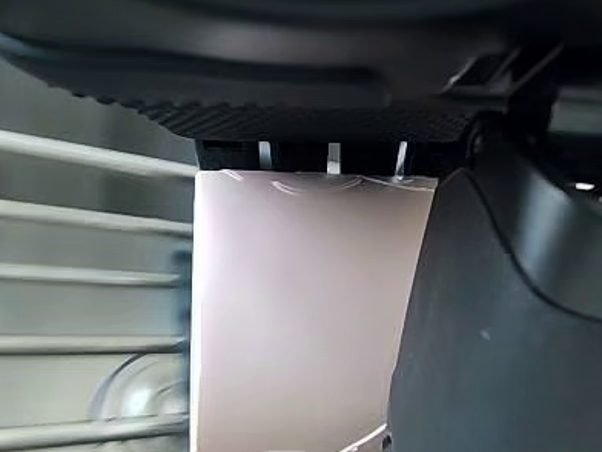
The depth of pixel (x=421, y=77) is 5.3 centimetres.
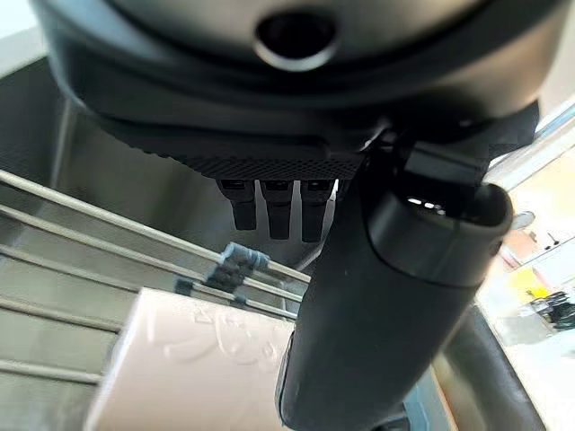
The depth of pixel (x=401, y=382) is 6.1 centimetres.
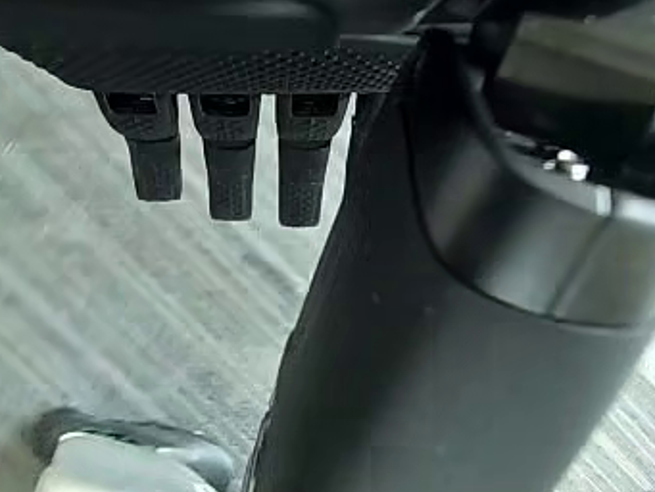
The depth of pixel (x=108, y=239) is 57.7 centimetres.
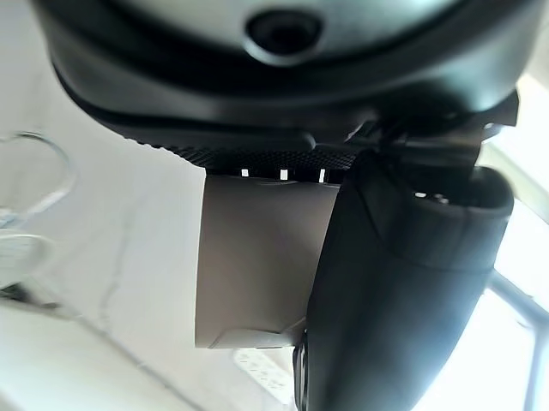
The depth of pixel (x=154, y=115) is 5.3 centimetres.
